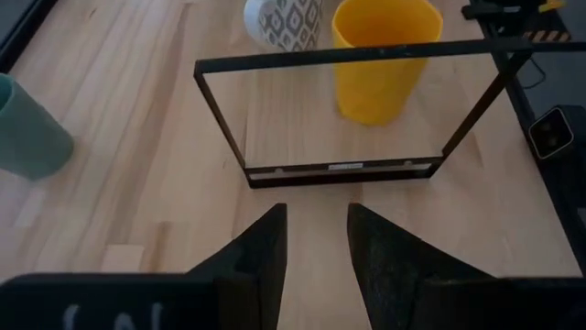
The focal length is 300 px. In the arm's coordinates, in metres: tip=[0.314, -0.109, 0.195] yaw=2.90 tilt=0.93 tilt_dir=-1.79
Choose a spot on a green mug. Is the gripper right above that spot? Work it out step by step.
Green mug: at (35, 140)
Spot straight below the gripper: (313, 306)
Offset right in the picture ~ -0.304 m
Offset up in the picture ~ 0.161 m
Picture right, in the arm's axes = (cos(yaw), sin(yaw)) = (cos(2.90), sin(2.90)) = (-0.971, 0.239)
Picture up, in the arm's axes = (-sin(yaw), cos(yaw)) = (-0.239, -0.971)
Move = offset right * picture right + offset up * picture up = -0.304 * (-0.971, 0.239) + 0.161 * (-0.239, -0.971) = (0.257, -0.229) m
New position = tip + move = (0.314, -0.109) + (0.257, -0.229) = (0.571, -0.338) m
Length of the move = sqrt(0.257**2 + (-0.229)**2) = 0.344 m
Lined up (within 0.02 m)? 0.344 >= 0.02, so no
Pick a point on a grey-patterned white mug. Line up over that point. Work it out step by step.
Grey-patterned white mug: at (281, 21)
Spot straight below the gripper: (313, 306)
Offset right in the picture ~ -0.025 m
Offset up in the picture ~ 0.245 m
Picture right, in the arm's axes = (cos(yaw), sin(yaw)) = (cos(2.90), sin(2.90)) = (-0.971, 0.239)
Picture up, in the arm's axes = (-sin(yaw), cos(yaw)) = (-0.239, -0.971)
Move = offset right * picture right + offset up * picture up = -0.025 * (-0.971, 0.239) + 0.245 * (-0.239, -0.971) = (-0.034, -0.244) m
New position = tip + move = (0.314, -0.109) + (-0.034, -0.244) = (0.280, -0.353) m
Length of the move = sqrt((-0.034)**2 + (-0.244)**2) = 0.246 m
Lined up already (within 0.02 m)? 0.246 >= 0.02, so no
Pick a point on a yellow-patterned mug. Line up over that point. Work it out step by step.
Yellow-patterned mug: at (373, 22)
Spot straight below the gripper: (313, 306)
Offset right in the picture ~ 0.063 m
Offset up in the picture ~ 0.229 m
Picture right, in the arm's axes = (cos(yaw), sin(yaw)) = (cos(2.90), sin(2.90)) = (-0.971, 0.239)
Picture up, in the arm's axes = (-sin(yaw), cos(yaw)) = (-0.239, -0.971)
Move = offset right * picture right + offset up * picture up = 0.063 * (-0.971, 0.239) + 0.229 * (-0.239, -0.971) = (-0.116, -0.207) m
New position = tip + move = (0.314, -0.109) + (-0.116, -0.207) = (0.198, -0.316) m
Length of the move = sqrt((-0.116)**2 + (-0.207)**2) = 0.237 m
Lined up already (within 0.02 m)? 0.237 >= 0.02, so no
